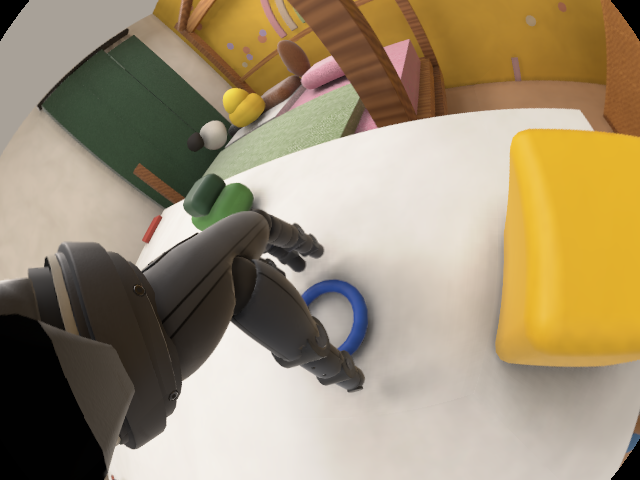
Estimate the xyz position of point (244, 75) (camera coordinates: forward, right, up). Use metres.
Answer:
(1.855, -0.792, 1.726)

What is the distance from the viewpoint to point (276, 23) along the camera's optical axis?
1350 millimetres

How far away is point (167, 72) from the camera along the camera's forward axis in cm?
148.1

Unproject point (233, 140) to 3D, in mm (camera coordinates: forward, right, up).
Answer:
(1689, -727, 836)

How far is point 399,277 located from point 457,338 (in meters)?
0.069

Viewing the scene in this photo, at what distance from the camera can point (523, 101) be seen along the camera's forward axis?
92.8 cm

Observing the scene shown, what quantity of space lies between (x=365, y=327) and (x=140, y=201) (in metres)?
2.263

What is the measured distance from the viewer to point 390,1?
950 millimetres

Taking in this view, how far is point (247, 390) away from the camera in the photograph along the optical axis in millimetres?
199

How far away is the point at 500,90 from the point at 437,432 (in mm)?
2110

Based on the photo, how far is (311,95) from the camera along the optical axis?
1.292 metres

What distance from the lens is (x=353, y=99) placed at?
758 mm

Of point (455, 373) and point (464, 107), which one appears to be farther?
point (464, 107)

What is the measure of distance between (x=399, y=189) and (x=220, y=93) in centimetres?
281.8

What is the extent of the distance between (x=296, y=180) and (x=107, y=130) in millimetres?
2150

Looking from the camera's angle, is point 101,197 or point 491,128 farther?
point 101,197

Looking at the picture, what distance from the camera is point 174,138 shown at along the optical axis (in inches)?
67.23

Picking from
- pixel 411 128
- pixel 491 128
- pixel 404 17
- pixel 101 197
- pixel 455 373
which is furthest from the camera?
pixel 101 197

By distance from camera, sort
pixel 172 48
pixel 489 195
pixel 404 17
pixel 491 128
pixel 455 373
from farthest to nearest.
pixel 172 48 → pixel 404 17 → pixel 491 128 → pixel 489 195 → pixel 455 373

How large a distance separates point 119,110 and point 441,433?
2.541m

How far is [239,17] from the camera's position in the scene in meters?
1.319

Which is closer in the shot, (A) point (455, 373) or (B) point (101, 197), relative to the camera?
(A) point (455, 373)

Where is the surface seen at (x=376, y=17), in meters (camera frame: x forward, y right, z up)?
(1.120, 0.440, 1.731)
